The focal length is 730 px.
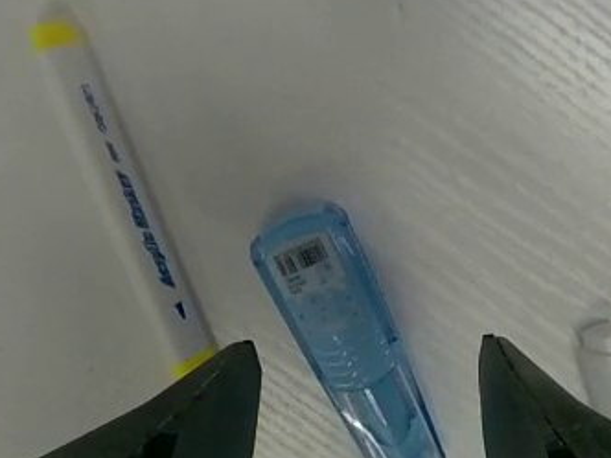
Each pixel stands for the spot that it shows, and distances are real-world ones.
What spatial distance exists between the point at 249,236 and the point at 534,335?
3.29 inches

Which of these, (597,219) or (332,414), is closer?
(597,219)

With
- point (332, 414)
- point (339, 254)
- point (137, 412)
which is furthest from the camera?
point (332, 414)

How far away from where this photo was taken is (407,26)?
18.5 cm

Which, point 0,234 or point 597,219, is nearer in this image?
point 597,219

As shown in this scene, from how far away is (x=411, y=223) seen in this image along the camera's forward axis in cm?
19.4

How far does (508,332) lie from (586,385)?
28mm

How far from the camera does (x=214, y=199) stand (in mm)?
200

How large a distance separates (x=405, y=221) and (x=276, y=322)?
4.6 cm

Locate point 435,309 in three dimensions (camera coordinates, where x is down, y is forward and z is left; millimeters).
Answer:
(22, 198, -36)

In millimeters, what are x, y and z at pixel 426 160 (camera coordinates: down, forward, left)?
(-18, 191, -32)

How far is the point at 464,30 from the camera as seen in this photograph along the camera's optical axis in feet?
0.60

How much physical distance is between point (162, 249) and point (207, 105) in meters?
0.04

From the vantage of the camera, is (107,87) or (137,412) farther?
(107,87)

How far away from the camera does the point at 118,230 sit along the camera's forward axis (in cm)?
20.3

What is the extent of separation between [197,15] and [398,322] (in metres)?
0.10

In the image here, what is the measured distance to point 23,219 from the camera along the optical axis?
207 mm

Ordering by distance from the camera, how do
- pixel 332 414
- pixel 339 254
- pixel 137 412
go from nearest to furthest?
pixel 137 412, pixel 339 254, pixel 332 414

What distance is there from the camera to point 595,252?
0.19m

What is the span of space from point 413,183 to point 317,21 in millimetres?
48

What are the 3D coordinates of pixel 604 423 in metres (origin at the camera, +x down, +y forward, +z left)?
(0.026, 0.091, -0.040)

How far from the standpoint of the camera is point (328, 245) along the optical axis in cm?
18.4

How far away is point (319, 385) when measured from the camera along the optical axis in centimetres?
20.7
